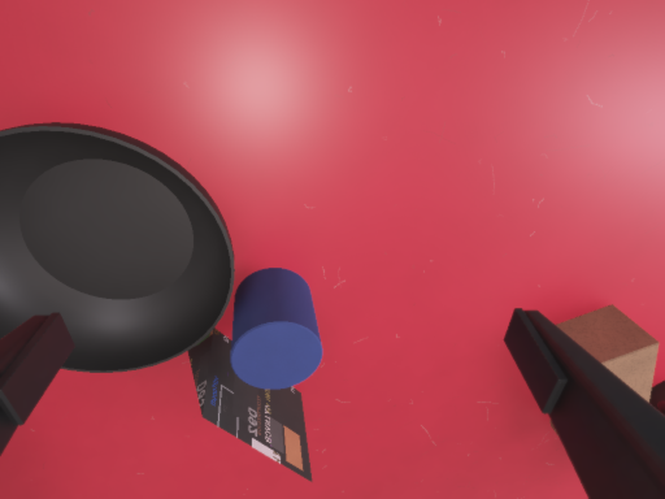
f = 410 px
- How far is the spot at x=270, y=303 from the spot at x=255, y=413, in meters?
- about 0.07 metres
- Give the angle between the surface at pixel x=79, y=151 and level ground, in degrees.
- about 34 degrees
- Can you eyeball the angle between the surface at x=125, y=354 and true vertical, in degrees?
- about 13 degrees
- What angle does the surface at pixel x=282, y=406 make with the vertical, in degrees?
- about 0 degrees
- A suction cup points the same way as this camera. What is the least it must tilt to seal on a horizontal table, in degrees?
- about 32 degrees
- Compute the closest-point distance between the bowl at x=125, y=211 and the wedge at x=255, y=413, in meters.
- about 0.02 metres
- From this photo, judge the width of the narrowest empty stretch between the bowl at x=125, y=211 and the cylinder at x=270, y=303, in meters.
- about 0.01 metres
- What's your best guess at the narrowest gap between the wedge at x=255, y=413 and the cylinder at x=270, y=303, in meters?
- about 0.02 metres
